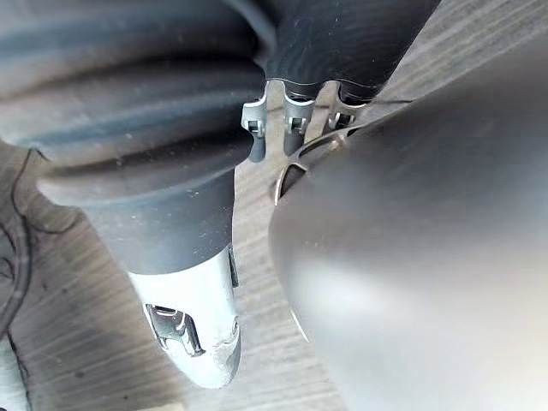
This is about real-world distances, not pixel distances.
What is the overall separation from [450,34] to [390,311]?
2.134ft

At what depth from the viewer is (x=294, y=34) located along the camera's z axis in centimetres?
6.9

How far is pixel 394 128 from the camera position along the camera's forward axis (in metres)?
0.072

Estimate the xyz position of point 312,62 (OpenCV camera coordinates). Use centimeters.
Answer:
(1.5, -5.2, 8.9)

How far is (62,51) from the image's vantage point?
0.104 feet

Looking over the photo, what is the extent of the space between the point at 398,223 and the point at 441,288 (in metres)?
0.015

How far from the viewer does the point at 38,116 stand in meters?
0.034

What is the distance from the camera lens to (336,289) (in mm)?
63

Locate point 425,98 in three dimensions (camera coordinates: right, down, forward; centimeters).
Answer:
(4.4, -3.2, 7.1)

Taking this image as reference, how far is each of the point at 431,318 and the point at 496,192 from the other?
2.3 cm

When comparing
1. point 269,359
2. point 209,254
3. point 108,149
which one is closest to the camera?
point 108,149

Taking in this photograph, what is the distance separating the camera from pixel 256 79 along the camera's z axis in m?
0.056

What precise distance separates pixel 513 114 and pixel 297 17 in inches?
2.21

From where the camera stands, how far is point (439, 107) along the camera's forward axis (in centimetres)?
6.0

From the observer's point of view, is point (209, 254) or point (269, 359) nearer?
point (209, 254)

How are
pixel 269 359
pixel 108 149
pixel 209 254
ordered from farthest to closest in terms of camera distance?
1. pixel 269 359
2. pixel 209 254
3. pixel 108 149

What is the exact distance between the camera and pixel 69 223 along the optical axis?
90.5 centimetres

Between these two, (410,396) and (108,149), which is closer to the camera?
(108,149)

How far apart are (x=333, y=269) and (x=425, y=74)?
61.3cm

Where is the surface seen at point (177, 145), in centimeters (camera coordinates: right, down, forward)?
(-1.6, -1.2, 4.6)

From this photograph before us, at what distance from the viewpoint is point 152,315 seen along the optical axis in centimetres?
6.9

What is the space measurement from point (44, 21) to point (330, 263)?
6.6 centimetres
